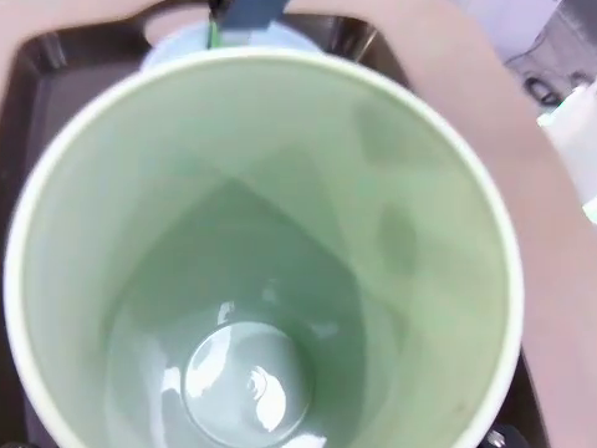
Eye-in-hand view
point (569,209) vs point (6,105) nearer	point (6,105)
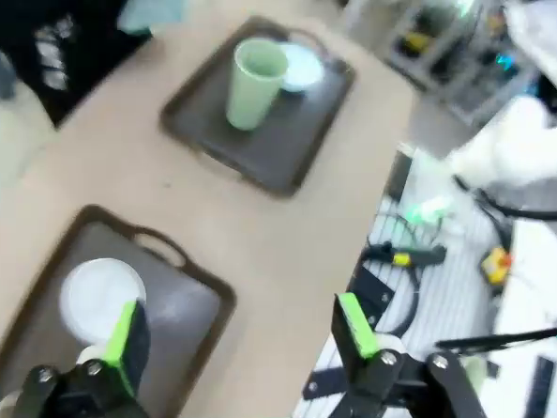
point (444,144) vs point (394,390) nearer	point (394,390)
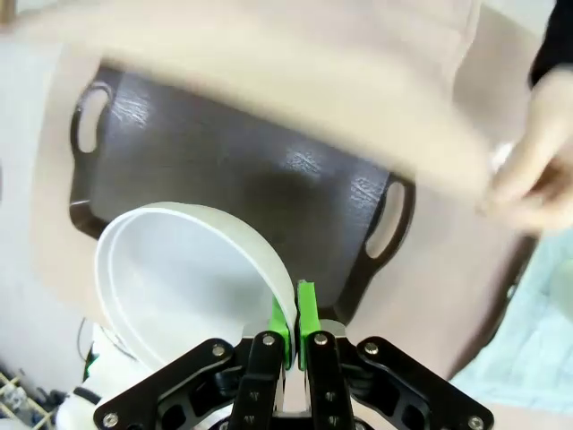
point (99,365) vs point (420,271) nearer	point (420,271)
